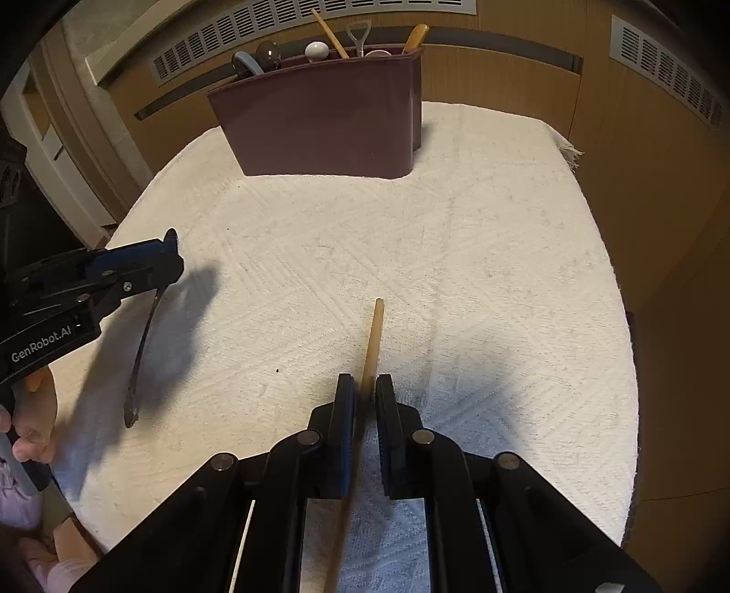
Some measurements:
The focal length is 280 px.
How far from the cloth at (456, 273) is point (272, 438)? No need to be exact. I'd say 0.13 m.
How far from the holder at (319, 122) is the chopstick at (373, 337)? No need to be exact. I'd say 0.17 m.
How far from point (393, 397) is point (148, 315)? No need to be exact. I'd say 0.20 m.
How far from point (536, 355) is point (365, 512)? No need to be exact. I'd say 0.11 m.
How far from point (370, 231) is point (411, 448)? No need to be exact. I'd say 0.14 m.
Which object has the greater depth, point (536, 355) or the cloth at (456, 273)? the cloth at (456, 273)
Next: the holder at (319, 122) or the chopstick at (373, 337), which is closer to the camera? The chopstick.
